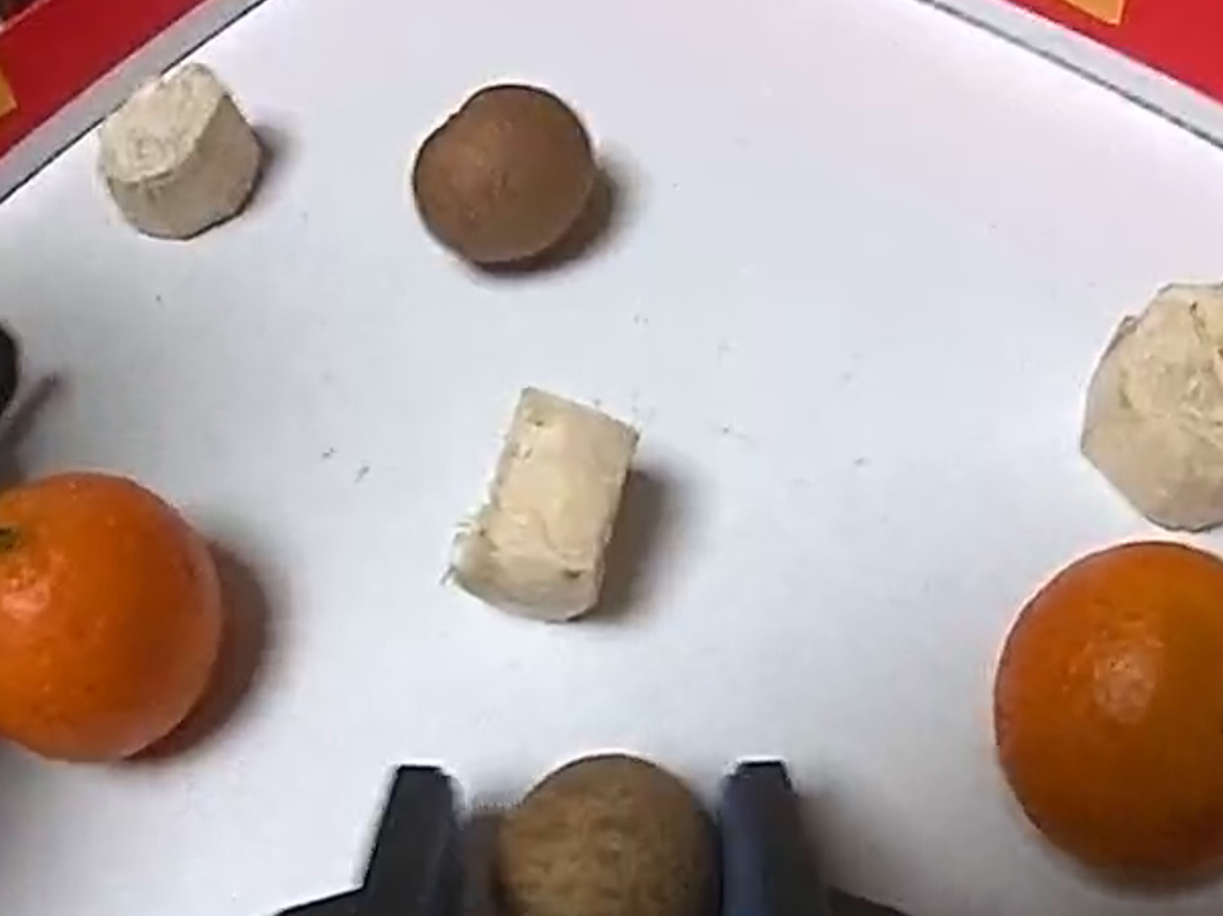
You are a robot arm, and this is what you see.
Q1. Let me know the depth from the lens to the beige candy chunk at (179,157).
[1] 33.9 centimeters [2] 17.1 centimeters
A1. [2] 17.1 centimeters

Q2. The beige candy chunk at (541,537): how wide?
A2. 1.3 centimeters

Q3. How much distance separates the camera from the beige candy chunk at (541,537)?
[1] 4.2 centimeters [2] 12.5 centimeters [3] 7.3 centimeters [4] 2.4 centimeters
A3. [2] 12.5 centimeters

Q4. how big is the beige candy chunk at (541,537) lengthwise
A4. 2.2 centimeters

